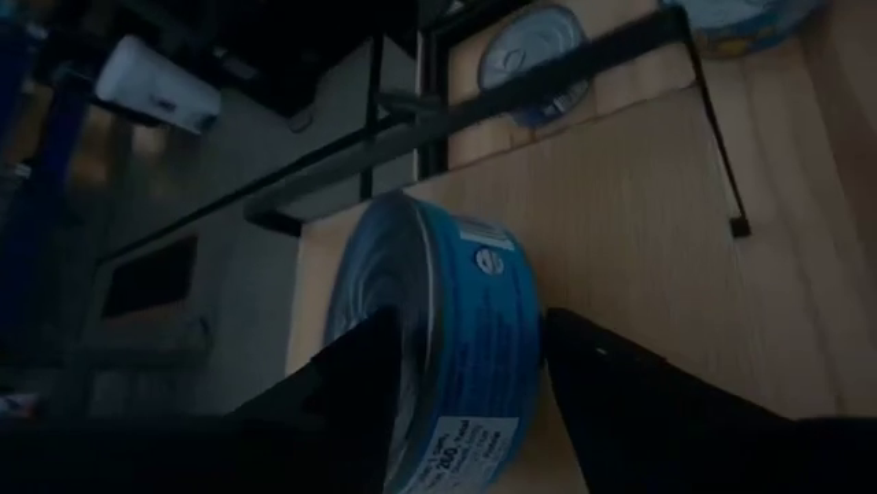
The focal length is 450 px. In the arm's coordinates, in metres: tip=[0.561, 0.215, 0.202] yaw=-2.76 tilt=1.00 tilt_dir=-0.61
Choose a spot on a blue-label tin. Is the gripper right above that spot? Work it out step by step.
Blue-label tin: at (433, 262)
Where the gripper would land: (482, 328)
Offset right in the image ~ 0.000 m
Offset up in the image ~ 0.012 m
Image right, in the arm's axes = (cos(yaw), sin(yaw)) = (cos(-2.76), sin(-2.76)) = (-0.928, -0.372)
Image up, in the arm's axes = (-sin(yaw), cos(yaw)) = (0.372, -0.928)
Move = offset right * image right + offset up * image up = 0.000 * (-0.928, -0.372) + 0.012 * (0.372, -0.928) = (0.004, -0.011) m
Target = tip + move = (0.561, 0.215) + (0.004, -0.011) = (0.565, 0.204) m
Length of the move = sqrt(0.004**2 + (-0.011)**2) = 0.012 m
Lined up (within 0.02 m)? 0.012 < 0.02, so yes
